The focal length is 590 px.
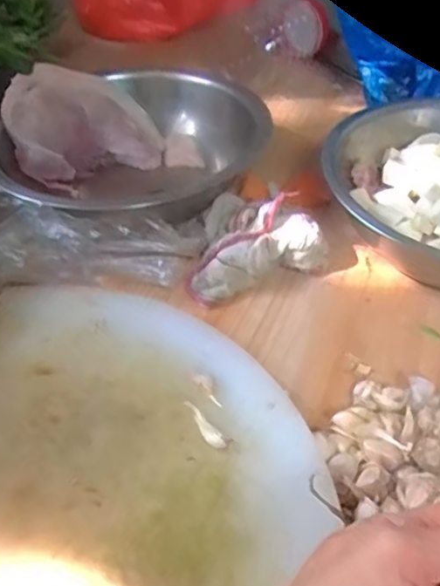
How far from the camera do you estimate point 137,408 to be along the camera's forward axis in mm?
416

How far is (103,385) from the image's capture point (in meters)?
0.429

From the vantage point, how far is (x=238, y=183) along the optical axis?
1.985 feet

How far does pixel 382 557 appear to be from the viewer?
0.247m

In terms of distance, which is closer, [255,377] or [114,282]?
[255,377]

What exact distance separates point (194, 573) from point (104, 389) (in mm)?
141

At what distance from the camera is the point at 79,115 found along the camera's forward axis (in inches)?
25.04

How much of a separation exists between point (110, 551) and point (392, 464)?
0.188 meters

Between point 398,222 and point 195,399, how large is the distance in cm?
26.3

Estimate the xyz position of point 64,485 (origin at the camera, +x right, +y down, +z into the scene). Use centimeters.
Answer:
(-9.9, 12.2, 37.7)

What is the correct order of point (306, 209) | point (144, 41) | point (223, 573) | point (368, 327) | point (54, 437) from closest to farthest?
point (223, 573) < point (54, 437) < point (368, 327) < point (306, 209) < point (144, 41)

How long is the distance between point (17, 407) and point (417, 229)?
372mm

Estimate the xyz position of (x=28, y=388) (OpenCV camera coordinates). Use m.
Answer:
(-0.138, 0.069, 0.424)

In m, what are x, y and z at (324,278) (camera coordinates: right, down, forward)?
(0.096, -0.013, 0.547)

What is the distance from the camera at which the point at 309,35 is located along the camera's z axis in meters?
0.813

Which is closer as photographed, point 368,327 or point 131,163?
point 368,327

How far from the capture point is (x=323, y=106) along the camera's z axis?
2.524 ft

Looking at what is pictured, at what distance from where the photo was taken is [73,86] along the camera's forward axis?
0.624 m

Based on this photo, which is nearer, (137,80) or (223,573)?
(223,573)

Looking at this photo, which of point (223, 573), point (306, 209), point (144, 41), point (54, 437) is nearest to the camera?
point (223, 573)

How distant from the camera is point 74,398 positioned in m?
0.421

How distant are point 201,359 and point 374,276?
203mm

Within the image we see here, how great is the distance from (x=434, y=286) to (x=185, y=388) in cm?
25.8
